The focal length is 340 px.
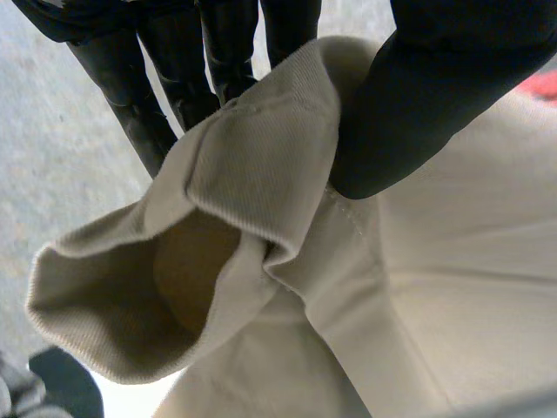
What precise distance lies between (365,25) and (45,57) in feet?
2.153

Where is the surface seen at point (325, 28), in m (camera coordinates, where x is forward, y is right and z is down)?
(0.747, 0.102, -0.404)

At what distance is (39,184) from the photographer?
1.740 ft

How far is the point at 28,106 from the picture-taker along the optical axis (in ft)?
1.686

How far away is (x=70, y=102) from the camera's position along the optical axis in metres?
0.539

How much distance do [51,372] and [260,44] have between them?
63.7cm

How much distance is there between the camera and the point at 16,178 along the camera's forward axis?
516 millimetres

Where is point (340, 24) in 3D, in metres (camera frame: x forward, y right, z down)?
(0.765, 0.138, -0.422)

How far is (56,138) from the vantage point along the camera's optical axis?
0.535 meters

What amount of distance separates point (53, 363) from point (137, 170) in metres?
0.318

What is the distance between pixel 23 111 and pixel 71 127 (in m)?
0.065

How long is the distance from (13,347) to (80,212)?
0.235m

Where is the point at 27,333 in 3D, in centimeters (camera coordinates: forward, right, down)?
(54.3, -40.4, 19.6)

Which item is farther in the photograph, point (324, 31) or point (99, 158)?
point (324, 31)

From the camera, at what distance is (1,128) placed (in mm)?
501

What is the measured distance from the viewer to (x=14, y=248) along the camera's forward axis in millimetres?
523

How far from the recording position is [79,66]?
0.540 meters

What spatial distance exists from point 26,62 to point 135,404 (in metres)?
0.509

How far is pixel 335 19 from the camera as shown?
2.486 ft

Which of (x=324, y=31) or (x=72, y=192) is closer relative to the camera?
(x=72, y=192)
